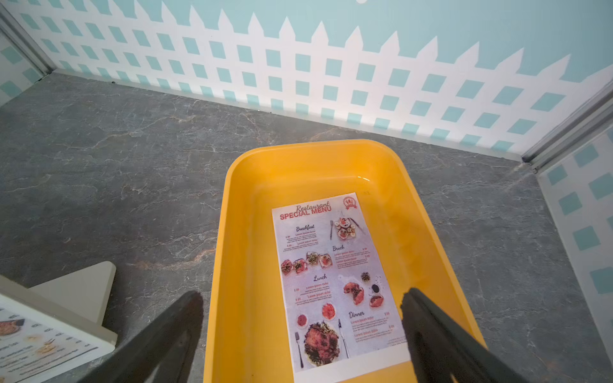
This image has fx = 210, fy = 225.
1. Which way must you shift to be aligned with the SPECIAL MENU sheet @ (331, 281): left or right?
right
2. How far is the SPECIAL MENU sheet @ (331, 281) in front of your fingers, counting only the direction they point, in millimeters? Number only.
142
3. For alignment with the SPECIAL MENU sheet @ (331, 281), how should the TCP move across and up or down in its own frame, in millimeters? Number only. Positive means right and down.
39, 149
